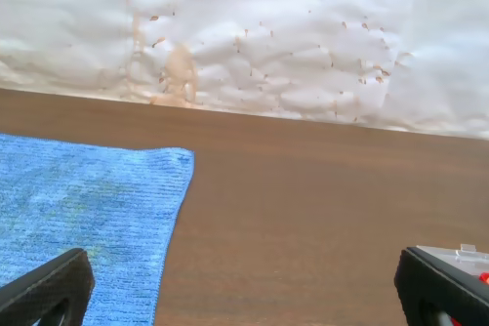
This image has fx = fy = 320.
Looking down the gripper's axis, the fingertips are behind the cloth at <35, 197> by 8.0 in.
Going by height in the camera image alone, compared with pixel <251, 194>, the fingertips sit lower.
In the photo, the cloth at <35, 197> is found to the left of the gripper.
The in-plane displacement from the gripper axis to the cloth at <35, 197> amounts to 9.4 in left and 5.0 in down.
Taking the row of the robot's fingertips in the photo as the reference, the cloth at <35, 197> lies above it.
